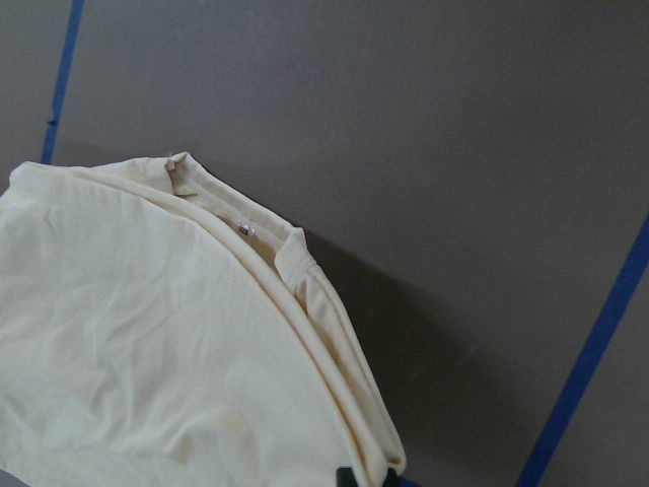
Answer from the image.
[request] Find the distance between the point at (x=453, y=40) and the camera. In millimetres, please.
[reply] 265
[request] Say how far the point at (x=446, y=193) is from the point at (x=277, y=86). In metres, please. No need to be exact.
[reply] 0.13
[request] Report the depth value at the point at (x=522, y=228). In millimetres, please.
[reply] 262
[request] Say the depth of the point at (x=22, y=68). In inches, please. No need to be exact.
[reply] 15
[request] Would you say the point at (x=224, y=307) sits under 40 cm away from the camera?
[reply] yes
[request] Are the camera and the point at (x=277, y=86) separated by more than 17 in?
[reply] no
